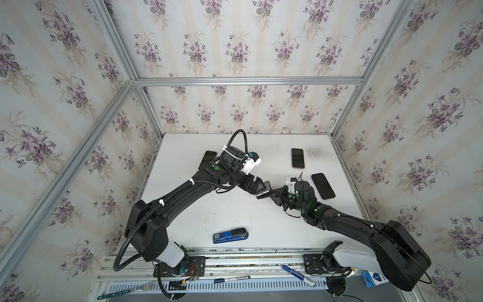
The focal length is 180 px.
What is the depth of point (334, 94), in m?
1.083
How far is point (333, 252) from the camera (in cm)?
64.5
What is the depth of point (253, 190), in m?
0.677
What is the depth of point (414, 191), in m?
0.732
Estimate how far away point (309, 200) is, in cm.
66.4
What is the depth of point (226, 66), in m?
0.980
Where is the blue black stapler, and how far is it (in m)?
(236, 234), 0.781 m
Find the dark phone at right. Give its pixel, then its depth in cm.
(296, 154), 113.7 cm
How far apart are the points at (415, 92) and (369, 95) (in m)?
0.247
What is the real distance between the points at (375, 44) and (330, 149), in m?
0.590
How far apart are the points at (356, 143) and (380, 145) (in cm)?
18.0
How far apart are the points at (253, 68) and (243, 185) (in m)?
0.648
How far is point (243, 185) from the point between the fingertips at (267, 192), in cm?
20.0
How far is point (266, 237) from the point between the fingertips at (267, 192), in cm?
20.2
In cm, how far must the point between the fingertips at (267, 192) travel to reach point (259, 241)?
21.7
